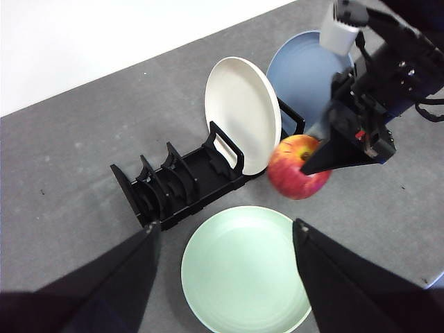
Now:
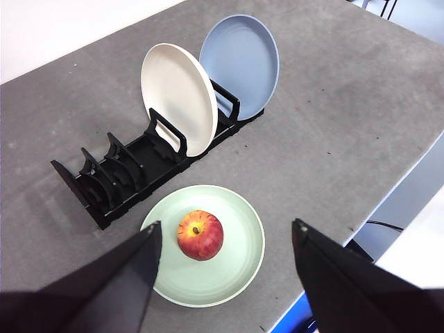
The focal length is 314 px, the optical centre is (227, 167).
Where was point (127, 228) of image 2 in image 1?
[174, 241]
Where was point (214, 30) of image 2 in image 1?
[285, 46]
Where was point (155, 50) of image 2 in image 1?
[223, 63]
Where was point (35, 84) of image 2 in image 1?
[106, 90]
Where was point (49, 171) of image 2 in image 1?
[108, 173]
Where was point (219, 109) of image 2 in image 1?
[282, 128]
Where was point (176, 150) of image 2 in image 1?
[232, 167]
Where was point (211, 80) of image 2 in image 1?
[277, 97]
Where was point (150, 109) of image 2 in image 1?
[211, 122]
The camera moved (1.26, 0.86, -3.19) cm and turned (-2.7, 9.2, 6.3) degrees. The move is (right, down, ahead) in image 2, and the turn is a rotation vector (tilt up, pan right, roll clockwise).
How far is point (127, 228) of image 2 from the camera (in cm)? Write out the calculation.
Match in image 1: (174, 241)
Lens distortion: small
With the camera's turn undone = (174, 241) rotated by (2.7, -9.2, -6.3) degrees = (129, 236)
Parallax in y = 236 - 228 = 8 px, too small to triangulate
Depth ~ 53.8 cm
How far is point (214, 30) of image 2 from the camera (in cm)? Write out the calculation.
Match in image 1: (285, 46)
Lens distortion: small
With the camera's turn undone = (285, 46) rotated by (2.7, -9.2, -6.3) degrees = (220, 27)
Parallax in x = 220 - 214 = 6 px, too small to triangulate
Depth ~ 62.9 cm
